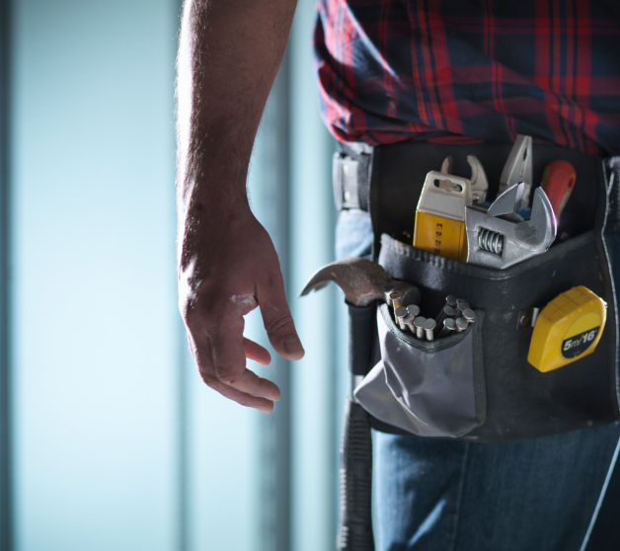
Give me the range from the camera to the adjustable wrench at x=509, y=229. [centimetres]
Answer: Looks like 69.5 cm.
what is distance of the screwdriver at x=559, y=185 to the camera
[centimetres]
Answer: Roughly 74.7 cm from the viewpoint.
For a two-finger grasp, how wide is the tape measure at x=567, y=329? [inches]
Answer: Somewhere near 2.3 in.
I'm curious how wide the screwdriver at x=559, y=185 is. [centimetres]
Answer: 2.9 cm or so.
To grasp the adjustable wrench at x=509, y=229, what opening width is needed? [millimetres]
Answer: Around 76 mm, I'd say.
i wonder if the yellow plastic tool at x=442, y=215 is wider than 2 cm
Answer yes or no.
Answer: Yes
